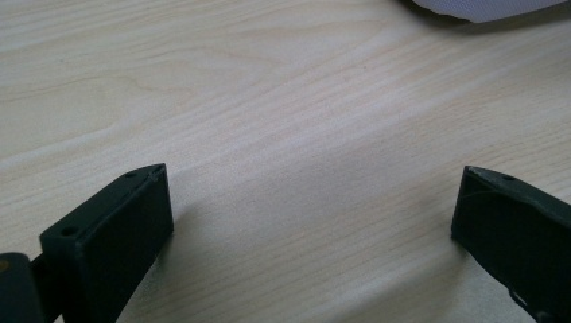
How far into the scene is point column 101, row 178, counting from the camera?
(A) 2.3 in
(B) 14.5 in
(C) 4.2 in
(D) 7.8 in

(C)

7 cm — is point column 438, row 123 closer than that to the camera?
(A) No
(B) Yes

(A)

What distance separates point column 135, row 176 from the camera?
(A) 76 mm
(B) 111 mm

(A)

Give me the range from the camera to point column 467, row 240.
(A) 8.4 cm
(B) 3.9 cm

(A)

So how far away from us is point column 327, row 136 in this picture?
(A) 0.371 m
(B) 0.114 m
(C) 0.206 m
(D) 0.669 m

(B)

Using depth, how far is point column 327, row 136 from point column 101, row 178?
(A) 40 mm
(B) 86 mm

(B)

